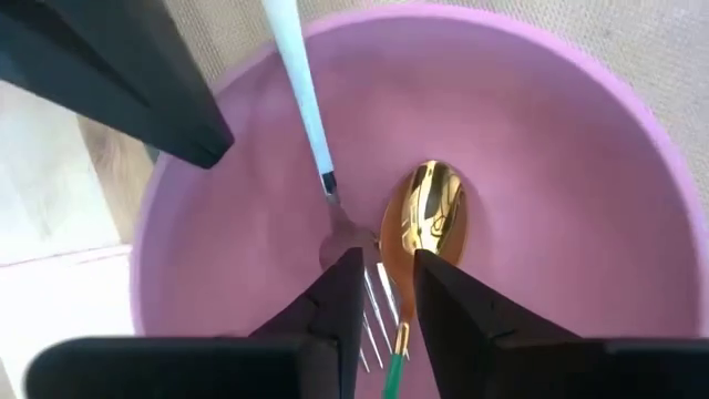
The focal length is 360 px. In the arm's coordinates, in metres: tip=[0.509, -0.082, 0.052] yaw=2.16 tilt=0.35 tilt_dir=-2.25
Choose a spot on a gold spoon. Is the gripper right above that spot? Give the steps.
Gold spoon: at (430, 216)
Spot straight below the gripper: (391, 247)
Offset right in the image ~ 0.016 m
Offset up in the image ~ 0.012 m
Image right, in the arm's axes = (cos(yaw), sin(yaw)) = (cos(2.16), sin(2.16)) = (-0.556, 0.831)
Image up, in the arm's axes = (-sin(yaw), cos(yaw)) = (-0.831, -0.556)
Move = offset right * image right + offset up * image up = 0.016 * (-0.556, 0.831) + 0.012 * (-0.831, -0.556) = (-0.019, 0.007) m
New position = tip + move = (0.509, -0.082) + (-0.019, 0.007) = (0.490, -0.075) m
Distance to move = sqrt((-0.019)**2 + 0.007**2) = 0.02025 m
Lined up (within 0.02 m)? 0.02025 >= 0.02, so no
